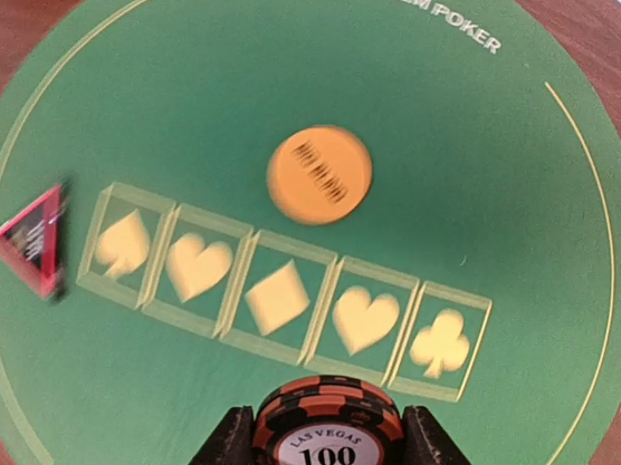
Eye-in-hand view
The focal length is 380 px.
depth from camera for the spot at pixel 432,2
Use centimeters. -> About 20.0 cm from the camera.
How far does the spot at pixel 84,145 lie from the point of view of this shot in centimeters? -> Looks like 19.5 cm.
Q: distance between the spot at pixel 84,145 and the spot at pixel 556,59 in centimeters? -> About 30.8 cm apart.
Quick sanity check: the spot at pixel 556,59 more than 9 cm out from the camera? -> Yes.
